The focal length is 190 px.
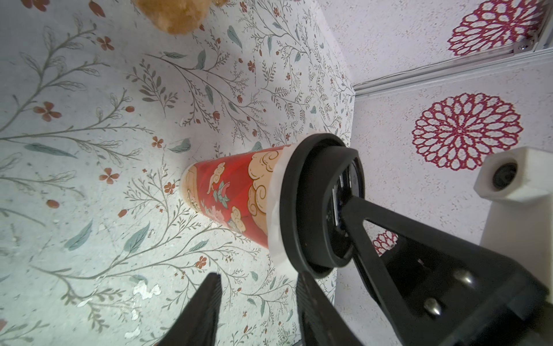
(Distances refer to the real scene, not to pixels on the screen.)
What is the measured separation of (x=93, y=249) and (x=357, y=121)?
0.801 metres

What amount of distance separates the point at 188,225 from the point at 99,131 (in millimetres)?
128

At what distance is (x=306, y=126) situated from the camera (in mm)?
434

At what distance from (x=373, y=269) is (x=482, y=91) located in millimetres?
732

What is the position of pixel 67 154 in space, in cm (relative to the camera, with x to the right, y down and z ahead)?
(-16.4, -1.3, 16.1)

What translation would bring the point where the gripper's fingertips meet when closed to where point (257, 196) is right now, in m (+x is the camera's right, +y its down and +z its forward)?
(-0.004, -0.036, 0.028)

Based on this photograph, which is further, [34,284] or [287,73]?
[287,73]

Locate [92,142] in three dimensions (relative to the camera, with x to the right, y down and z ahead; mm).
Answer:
(-152, -25, 173)

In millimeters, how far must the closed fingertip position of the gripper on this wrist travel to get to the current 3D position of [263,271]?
269

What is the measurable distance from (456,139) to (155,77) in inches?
29.23

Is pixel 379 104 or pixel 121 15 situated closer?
pixel 121 15

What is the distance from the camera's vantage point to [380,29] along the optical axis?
517 millimetres

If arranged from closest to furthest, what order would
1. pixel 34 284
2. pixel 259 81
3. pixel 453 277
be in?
1. pixel 453 277
2. pixel 34 284
3. pixel 259 81

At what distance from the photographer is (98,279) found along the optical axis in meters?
0.178

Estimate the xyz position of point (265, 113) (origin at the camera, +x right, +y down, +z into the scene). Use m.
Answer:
(0.003, -0.094, 0.334)

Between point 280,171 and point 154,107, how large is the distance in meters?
0.172

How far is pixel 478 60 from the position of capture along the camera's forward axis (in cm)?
52.6

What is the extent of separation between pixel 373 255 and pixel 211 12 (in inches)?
12.24

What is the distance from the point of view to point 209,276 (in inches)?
3.55

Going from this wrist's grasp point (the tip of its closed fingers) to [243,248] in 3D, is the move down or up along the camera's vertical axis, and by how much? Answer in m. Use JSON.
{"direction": "down", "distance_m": 0.063}

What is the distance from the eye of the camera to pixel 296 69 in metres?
0.403

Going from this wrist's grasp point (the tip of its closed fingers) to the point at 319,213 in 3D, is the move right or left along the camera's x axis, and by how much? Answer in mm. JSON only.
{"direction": "right", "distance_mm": 29}

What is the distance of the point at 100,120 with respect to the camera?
0.578 feet

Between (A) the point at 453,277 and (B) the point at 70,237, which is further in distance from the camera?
(B) the point at 70,237

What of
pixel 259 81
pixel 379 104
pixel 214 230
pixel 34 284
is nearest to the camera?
pixel 34 284

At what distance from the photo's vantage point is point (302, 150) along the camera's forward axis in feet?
0.368

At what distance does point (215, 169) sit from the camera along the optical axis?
0.180 m
